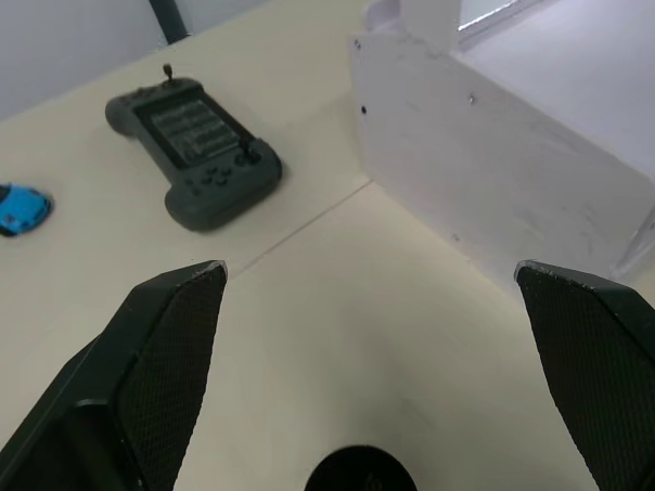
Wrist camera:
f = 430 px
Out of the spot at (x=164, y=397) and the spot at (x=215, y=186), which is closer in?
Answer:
the spot at (x=164, y=397)
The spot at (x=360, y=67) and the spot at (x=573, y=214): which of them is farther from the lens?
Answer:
the spot at (x=360, y=67)
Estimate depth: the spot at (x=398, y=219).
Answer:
32.2 cm
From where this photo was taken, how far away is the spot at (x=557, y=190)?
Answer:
18.5 cm
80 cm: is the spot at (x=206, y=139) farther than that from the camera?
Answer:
no
